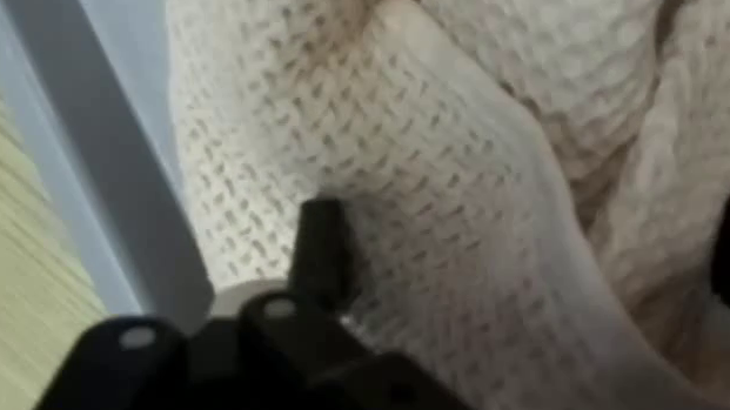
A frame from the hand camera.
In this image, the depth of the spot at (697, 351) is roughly 15.2 cm.
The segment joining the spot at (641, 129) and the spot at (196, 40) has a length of 7.7 cm.
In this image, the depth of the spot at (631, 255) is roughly 14.3 cm.
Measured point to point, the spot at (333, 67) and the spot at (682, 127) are 5.9 cm apart.
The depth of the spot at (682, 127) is 14.2 cm.
